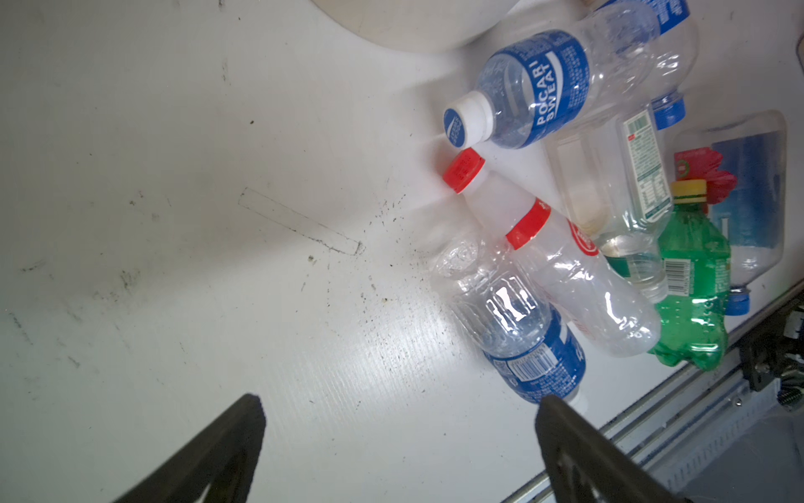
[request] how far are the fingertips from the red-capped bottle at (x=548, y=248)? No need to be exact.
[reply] 0.16 meters
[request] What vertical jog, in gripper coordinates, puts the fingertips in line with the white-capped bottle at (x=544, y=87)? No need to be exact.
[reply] 0.09 meters up
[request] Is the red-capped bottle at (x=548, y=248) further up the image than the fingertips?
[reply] yes
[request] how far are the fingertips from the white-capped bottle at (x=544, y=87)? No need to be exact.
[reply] 0.18 meters
